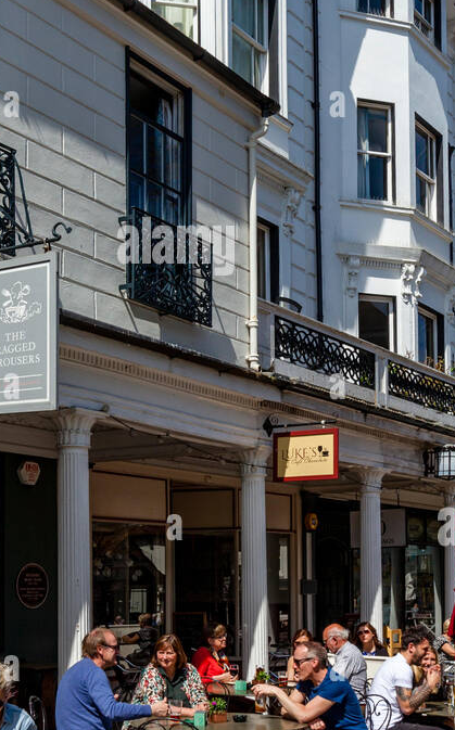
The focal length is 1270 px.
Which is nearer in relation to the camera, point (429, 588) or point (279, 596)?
point (279, 596)

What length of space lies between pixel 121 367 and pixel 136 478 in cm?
547

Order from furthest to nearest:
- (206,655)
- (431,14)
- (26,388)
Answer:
(431,14) > (206,655) > (26,388)

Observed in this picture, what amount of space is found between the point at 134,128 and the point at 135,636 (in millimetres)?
7373

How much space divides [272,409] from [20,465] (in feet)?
10.7

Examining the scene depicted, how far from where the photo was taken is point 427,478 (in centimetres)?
2101

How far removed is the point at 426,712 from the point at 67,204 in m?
5.86

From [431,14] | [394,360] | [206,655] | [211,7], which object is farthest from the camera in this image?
[431,14]

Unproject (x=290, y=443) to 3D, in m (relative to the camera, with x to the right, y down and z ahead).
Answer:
(0.78, 0.96, 15.81)

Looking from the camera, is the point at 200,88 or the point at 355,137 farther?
the point at 355,137

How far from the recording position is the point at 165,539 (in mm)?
18957

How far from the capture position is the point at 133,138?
13.7 meters

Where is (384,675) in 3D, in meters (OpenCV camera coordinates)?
(1.43, 2.83, 11.83)

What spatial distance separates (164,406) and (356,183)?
9888 millimetres

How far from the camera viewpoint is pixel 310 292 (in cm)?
2127

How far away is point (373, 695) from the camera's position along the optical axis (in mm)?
11709

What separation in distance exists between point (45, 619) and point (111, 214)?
523 centimetres

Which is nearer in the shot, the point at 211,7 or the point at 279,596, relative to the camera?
the point at 211,7

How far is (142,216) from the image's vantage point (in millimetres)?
13502

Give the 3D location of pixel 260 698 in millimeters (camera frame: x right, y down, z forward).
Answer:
(291, 3018, 11700)

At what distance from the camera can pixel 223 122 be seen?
15.5 meters

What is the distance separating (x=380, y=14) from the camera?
23118mm

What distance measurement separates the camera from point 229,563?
2025 centimetres
